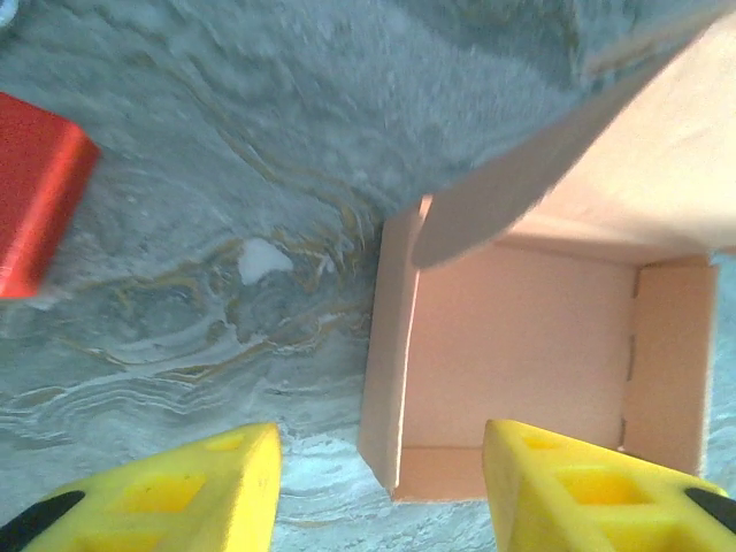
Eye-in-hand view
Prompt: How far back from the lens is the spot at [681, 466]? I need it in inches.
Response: 8.1 in

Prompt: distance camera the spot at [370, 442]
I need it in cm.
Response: 18.1 cm

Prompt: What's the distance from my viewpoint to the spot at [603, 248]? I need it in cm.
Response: 21.0 cm

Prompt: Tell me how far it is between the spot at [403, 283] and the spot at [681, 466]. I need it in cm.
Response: 16.3 cm

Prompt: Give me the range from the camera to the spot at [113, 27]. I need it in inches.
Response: 6.8 in

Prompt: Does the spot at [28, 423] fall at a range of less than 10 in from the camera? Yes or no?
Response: Yes

